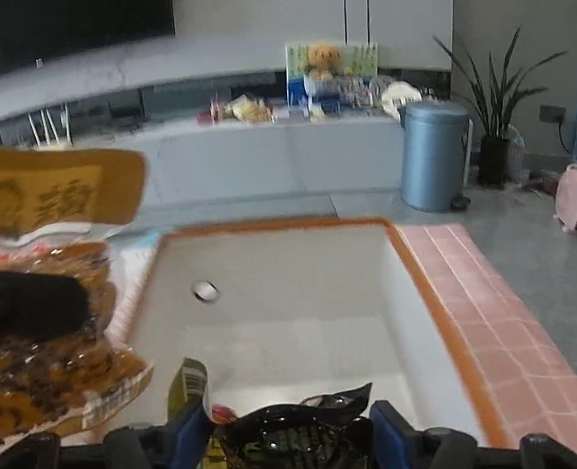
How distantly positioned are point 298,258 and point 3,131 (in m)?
2.023

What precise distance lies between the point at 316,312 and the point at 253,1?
64.38 inches

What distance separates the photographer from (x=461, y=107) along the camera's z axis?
1.561 meters

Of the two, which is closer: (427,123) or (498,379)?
(498,379)

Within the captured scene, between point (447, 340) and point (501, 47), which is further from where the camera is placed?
point (501, 47)

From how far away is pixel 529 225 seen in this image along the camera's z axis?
153.8cm

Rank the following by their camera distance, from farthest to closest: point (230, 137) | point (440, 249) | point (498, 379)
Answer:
point (230, 137) → point (440, 249) → point (498, 379)

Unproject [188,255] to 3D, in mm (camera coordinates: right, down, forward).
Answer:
(-93, 18, 413)

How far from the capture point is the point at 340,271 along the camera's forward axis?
1.429ft

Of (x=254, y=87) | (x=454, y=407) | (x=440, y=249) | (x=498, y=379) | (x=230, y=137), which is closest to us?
(x=454, y=407)

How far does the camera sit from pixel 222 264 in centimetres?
42.2

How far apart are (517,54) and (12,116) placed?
2.375 metres

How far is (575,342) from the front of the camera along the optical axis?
97.5cm

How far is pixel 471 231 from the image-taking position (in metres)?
1.497

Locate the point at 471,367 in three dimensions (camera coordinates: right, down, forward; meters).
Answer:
(0.111, 0.077, 0.247)

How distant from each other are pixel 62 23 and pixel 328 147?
1227 millimetres

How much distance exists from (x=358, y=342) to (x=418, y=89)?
1.718m

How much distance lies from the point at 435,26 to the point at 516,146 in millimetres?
647

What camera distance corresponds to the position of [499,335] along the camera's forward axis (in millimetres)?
425

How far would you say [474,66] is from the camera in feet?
6.068

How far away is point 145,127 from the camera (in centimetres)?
182.3

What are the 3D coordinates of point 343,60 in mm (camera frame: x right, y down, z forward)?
(230, -743, 1808)

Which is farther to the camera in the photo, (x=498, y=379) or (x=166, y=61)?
(x=166, y=61)
